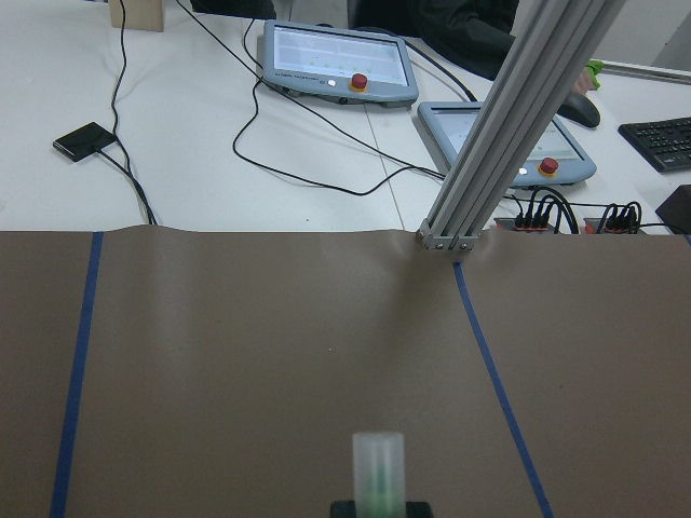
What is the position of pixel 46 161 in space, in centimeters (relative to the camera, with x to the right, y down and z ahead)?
(-42.4, -14.2, 71.0)

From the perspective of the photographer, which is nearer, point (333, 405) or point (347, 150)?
point (333, 405)

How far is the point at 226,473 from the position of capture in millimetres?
413

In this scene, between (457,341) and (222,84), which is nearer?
(457,341)

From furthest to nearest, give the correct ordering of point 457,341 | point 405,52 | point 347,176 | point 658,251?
point 405,52
point 347,176
point 658,251
point 457,341

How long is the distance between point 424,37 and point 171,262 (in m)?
0.919

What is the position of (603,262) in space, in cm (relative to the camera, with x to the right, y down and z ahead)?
(34.3, 0.2, 66.8)

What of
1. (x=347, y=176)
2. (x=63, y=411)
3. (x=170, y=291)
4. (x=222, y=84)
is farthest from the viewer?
(x=222, y=84)

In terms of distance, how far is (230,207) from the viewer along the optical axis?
0.732 meters

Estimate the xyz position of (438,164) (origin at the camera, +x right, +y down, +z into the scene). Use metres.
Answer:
(0.165, -0.170, 0.884)

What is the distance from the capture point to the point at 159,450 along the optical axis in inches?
16.25

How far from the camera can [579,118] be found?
1.082m

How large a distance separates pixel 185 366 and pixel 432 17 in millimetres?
1005

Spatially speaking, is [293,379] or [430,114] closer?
[293,379]

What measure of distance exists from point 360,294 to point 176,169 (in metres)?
0.380

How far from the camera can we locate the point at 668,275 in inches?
26.84

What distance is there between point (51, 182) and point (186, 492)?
49.8 cm

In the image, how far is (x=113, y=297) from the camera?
487 mm

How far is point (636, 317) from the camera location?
0.620 meters

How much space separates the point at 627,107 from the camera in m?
1.181

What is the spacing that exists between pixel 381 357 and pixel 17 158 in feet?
1.926

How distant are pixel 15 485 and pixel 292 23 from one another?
0.937 meters

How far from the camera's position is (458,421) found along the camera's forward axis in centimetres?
48.5
